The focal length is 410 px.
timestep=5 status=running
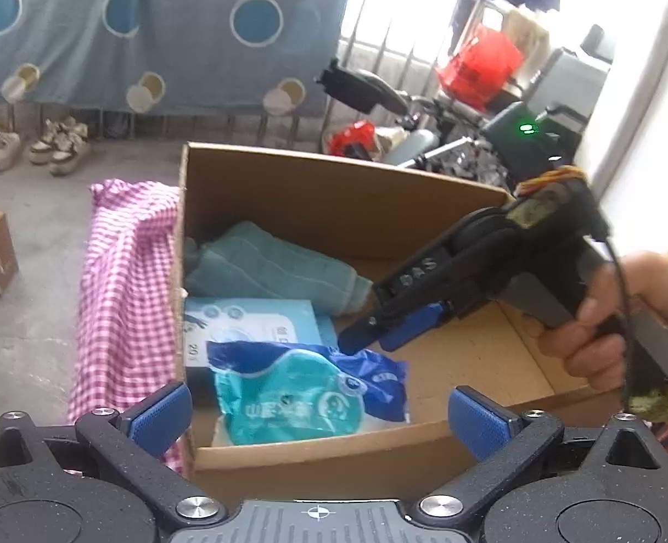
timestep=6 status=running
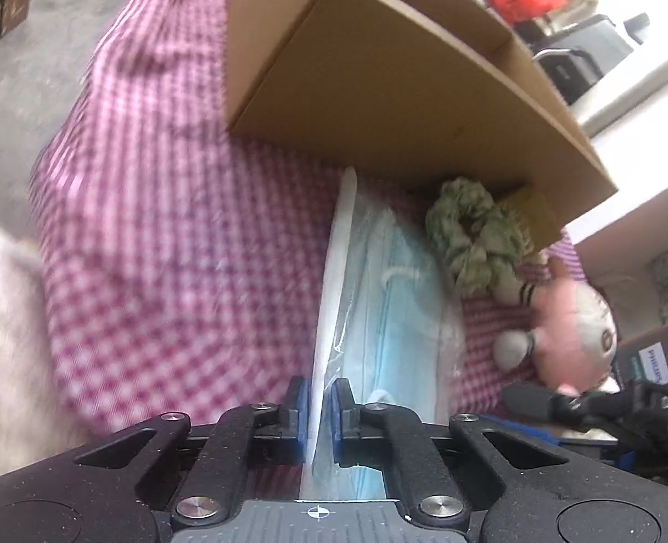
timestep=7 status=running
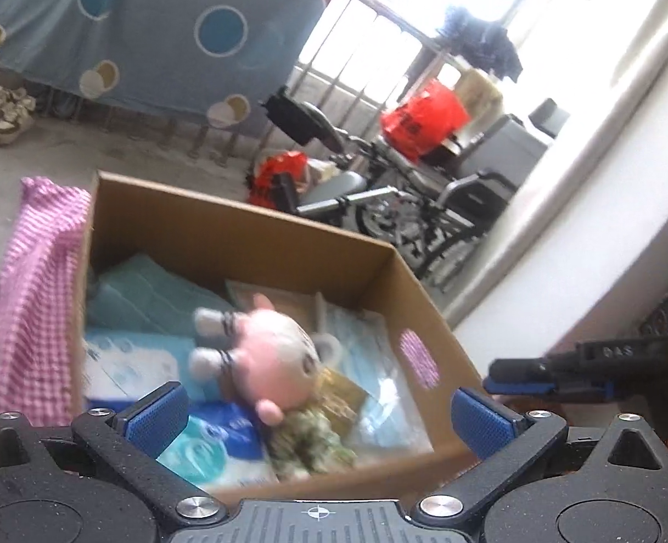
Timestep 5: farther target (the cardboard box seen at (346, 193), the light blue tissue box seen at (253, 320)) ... The cardboard box
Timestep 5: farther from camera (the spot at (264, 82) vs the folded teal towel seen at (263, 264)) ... The spot at (264, 82)
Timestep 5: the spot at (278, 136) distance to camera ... 1.78 m
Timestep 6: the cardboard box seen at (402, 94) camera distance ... 0.21 m
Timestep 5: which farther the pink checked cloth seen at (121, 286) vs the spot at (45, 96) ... The spot at (45, 96)
